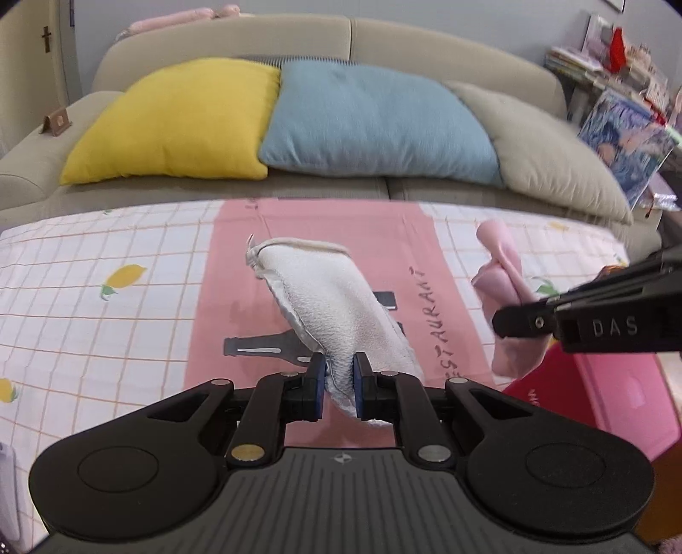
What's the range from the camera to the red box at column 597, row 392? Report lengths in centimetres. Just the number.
15

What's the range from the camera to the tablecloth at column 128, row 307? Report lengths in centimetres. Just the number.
29

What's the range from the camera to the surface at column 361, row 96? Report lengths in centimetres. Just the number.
49

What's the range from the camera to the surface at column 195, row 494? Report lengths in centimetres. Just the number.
4

